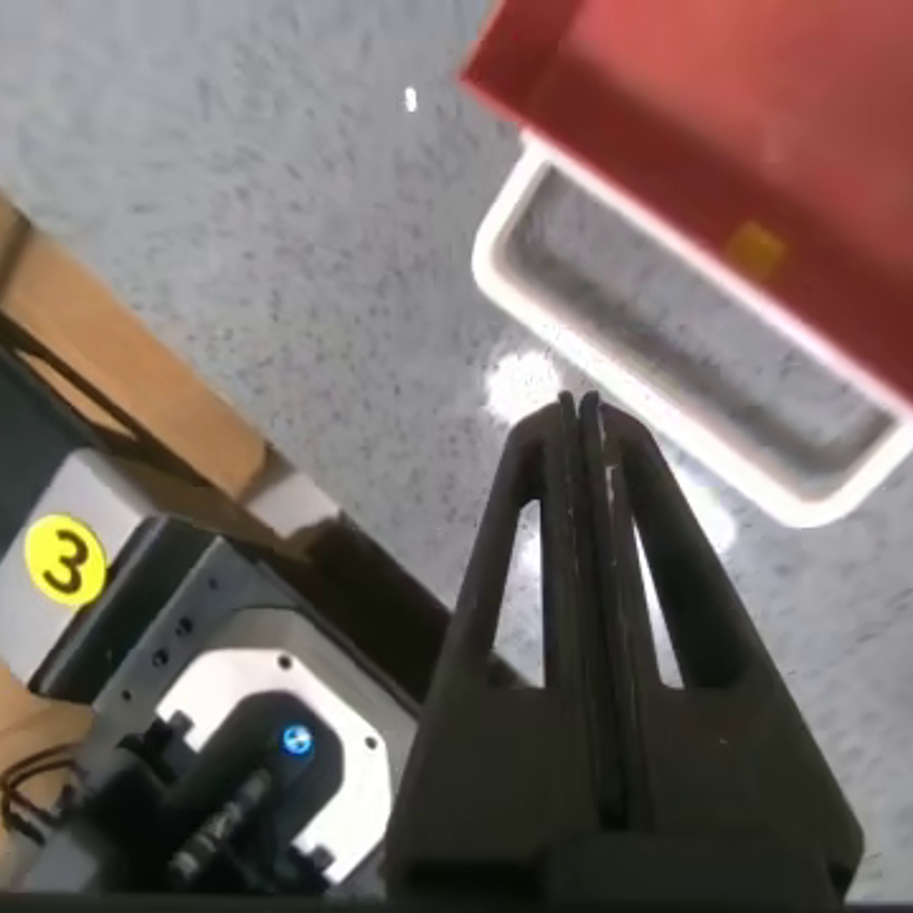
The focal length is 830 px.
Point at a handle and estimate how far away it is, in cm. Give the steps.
Position in the image: (729, 447)
Opposite edges: (498, 195), (872, 490)
Size in pixels = √((872 - 498)² + (490 - 195)²) = 476 px
Actual size ≈ 15.0 cm
Depth = focal length × actual size / size in pixels = 830 × 15.0 / 476 = 26.2 cm
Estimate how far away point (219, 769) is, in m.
0.448
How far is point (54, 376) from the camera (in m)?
0.443
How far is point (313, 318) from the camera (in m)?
0.334
